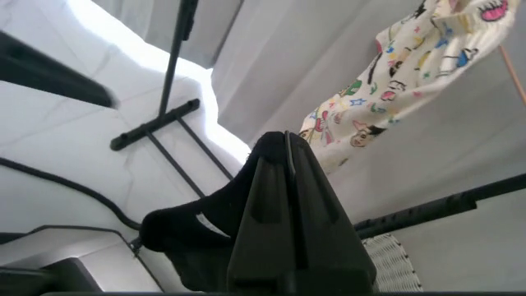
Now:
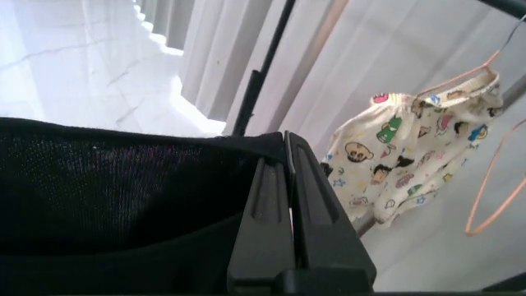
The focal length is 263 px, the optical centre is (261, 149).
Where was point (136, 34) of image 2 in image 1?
out of view
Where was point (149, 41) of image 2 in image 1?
out of view
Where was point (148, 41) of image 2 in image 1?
out of view
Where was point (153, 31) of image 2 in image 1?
out of view
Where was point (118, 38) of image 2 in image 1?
out of view
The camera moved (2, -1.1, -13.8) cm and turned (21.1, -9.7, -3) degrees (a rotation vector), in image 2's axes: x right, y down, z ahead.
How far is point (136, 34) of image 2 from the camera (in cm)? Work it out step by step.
In image 1: out of view, so can't triangulate
Estimated depth ~ 197.5 cm
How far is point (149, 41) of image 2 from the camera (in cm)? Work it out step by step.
In image 1: out of view, so can't triangulate
Estimated depth ~ 195.8 cm
